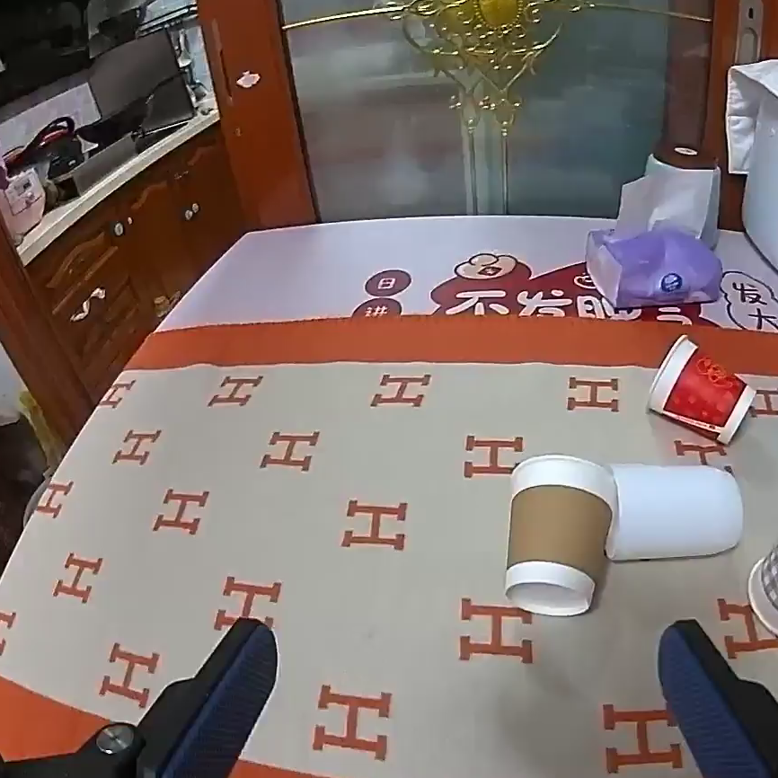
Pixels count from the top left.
**Suppose the robot is aiming for the brown-sleeved paper cup seen at column 565, row 499 but is positioned above the red cup seen at column 695, row 393 by mistake. To fix this, should it move left or right?**
Left

**Suppose the red cup seen at column 695, row 393 gets flicked horizontally so it crosses the whole picture before leaving. Does it go left or right?**
Left

**If the white cup seen at column 675, row 510 swapped spots with whatever lies at the centre of the frame, would the white cup seen at column 675, row 510 head right or left?**
Left

**Would the brown-sleeved paper cup seen at column 565, row 499 have to move leftward in the picture to reach its centre?**
Yes

